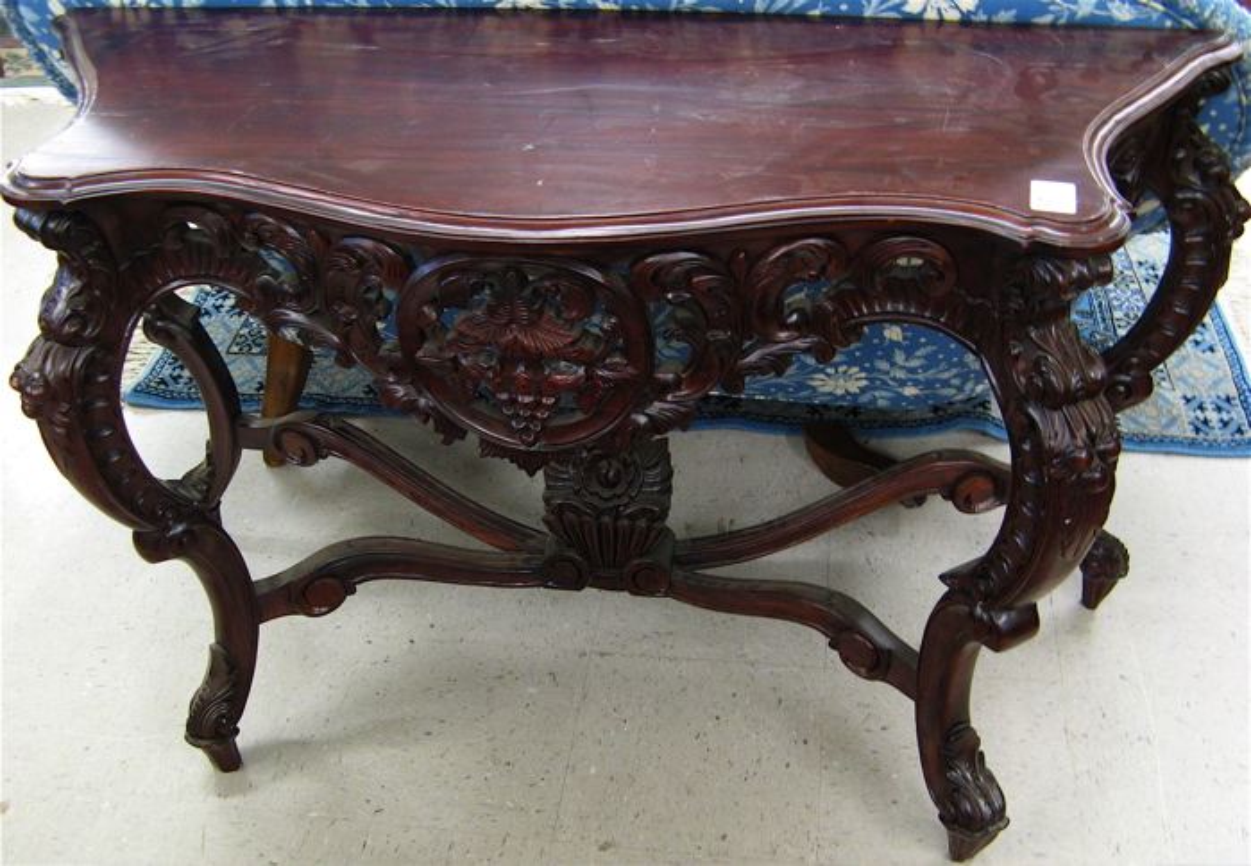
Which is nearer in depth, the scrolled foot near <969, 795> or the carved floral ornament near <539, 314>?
The carved floral ornament
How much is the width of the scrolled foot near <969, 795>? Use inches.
Approx. 3.1 in
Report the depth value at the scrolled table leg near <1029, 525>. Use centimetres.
Approx. 173.8 cm
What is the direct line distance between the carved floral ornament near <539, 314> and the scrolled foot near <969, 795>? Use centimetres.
Approx. 79.0 cm
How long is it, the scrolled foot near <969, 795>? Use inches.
Approx. 6.0 in
